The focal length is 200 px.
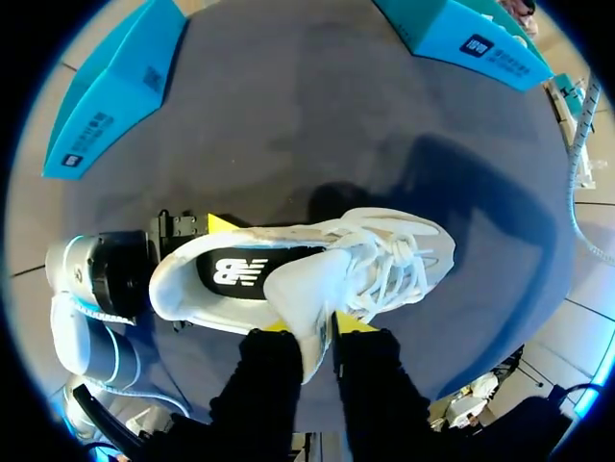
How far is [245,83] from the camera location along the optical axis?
200 millimetres

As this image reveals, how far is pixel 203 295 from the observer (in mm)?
173

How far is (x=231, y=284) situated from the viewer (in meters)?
0.188

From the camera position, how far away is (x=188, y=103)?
7.85 inches

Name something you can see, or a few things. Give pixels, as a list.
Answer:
- tongue [303, 290]

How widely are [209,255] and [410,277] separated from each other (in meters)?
0.184

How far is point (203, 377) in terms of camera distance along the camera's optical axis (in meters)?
0.245

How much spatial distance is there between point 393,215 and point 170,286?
20.9 centimetres

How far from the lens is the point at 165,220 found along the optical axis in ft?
0.535

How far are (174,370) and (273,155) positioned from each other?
414 mm

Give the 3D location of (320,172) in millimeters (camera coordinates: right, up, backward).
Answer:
(0, 71, -217)

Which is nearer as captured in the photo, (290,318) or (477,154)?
(290,318)

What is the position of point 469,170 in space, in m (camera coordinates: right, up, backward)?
(0.211, 0.094, -0.220)

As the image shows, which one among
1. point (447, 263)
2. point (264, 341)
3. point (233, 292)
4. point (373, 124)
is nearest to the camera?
point (264, 341)

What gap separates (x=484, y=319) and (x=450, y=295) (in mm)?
121

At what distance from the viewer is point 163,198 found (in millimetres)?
214

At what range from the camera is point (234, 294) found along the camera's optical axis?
0.624 feet

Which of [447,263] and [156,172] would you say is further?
[156,172]
